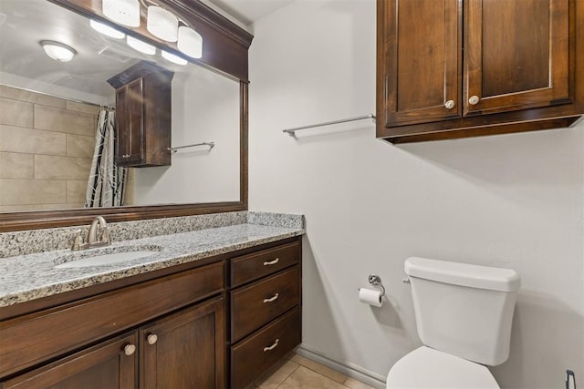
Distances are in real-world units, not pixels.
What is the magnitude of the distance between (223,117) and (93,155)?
0.92m

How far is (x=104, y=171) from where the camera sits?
145 centimetres

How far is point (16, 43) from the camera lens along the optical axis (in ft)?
3.87

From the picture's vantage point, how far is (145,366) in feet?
3.41

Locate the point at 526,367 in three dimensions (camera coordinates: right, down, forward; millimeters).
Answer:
(1043, 772, 1210)

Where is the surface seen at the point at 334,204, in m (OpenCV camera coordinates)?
(0.27, 0.06, 1.74)

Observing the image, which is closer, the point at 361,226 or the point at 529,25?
the point at 529,25

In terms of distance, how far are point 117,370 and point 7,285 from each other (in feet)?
1.48

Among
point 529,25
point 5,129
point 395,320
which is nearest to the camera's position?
point 529,25

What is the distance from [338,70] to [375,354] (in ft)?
5.70

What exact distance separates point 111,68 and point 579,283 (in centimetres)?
244

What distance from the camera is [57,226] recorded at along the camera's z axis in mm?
1265

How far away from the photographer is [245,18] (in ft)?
6.77

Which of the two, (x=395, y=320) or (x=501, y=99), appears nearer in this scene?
(x=501, y=99)

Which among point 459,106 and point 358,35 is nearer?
point 459,106

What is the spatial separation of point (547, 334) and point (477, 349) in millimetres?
334

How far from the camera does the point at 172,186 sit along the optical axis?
179 centimetres

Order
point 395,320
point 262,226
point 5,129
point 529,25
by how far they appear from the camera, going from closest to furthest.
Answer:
point 529,25
point 5,129
point 395,320
point 262,226

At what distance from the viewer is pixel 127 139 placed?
1.56 m

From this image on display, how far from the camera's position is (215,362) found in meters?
1.30

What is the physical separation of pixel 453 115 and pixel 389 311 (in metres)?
1.08

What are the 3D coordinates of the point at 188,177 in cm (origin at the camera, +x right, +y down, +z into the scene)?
(-72, -12, 188)

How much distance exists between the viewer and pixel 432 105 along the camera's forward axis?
1159 millimetres
